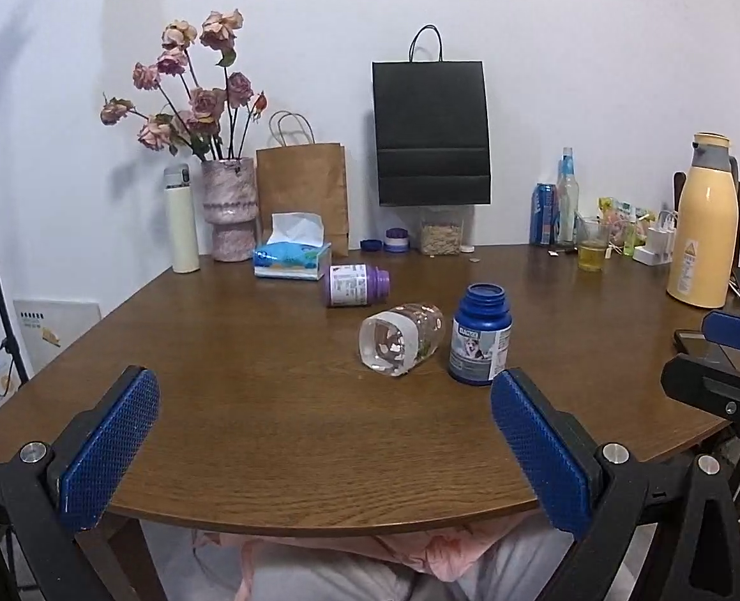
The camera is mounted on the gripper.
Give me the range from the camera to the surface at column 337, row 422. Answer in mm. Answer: 353 millimeters, roughly.
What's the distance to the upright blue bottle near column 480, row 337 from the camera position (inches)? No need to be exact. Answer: 15 inches from the camera.
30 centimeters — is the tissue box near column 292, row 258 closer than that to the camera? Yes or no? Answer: no
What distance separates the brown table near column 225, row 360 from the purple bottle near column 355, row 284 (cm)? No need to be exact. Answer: Estimated: 23 centimeters.
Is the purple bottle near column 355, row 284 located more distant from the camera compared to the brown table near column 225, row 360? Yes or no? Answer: yes
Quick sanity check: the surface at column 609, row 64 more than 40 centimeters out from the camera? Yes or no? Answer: yes
